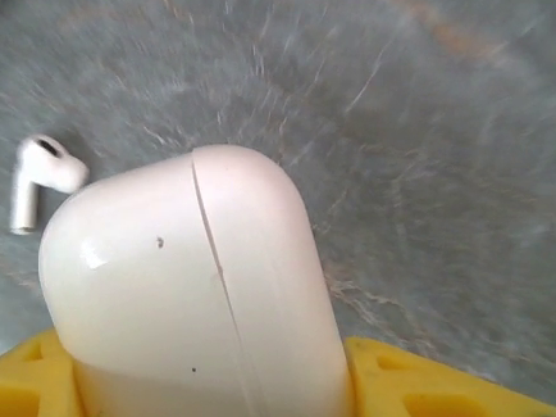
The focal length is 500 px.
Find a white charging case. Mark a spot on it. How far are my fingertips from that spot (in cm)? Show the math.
Where the fingertips would meet: at (230, 362), depth: about 9.3 cm
White charging case: at (185, 284), depth: about 7.1 cm
Ahead = object depth - fingertip depth = 7.1 - 9.3 = -2.2 cm
Right of the fingertips: about -0.6 cm
Down from the fingertips: about -2.0 cm
Straight-line distance = sqrt(ahead^2 + right^2 + down^2) = sqrt((-2.2)^2 + (-0.6)^2 + (-2.0)^2) = 3.0 cm
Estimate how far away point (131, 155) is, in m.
0.174
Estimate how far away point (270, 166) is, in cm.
7.8
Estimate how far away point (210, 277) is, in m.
0.071
